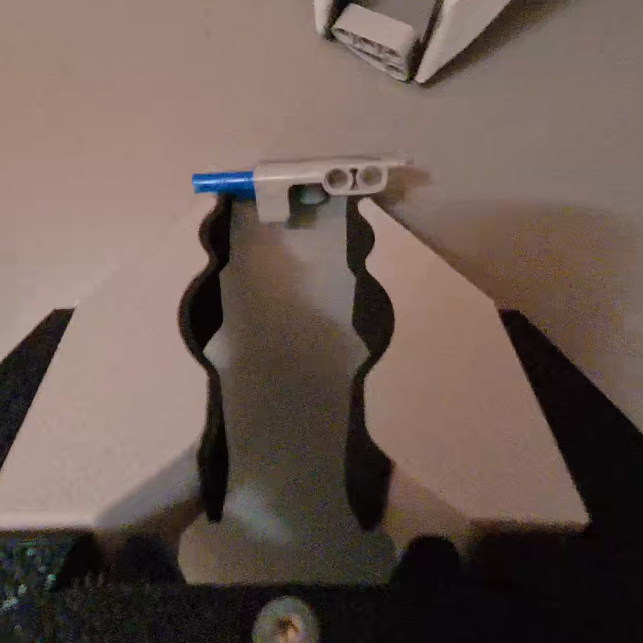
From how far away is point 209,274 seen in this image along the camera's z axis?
4.03 inches

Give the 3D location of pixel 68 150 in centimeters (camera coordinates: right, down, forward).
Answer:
(-7.4, -5.0, 15.0)

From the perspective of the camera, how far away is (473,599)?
0.189 ft

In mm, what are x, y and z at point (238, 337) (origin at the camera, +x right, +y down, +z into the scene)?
(-24, 3, 153)

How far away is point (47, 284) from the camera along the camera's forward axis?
0.151m

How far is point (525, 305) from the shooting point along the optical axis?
0.509ft

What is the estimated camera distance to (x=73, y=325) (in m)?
0.090

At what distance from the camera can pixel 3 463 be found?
6.9 centimetres

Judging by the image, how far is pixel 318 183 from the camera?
0.141 metres

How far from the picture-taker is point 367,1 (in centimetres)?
15.2

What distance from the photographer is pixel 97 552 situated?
0.065 metres
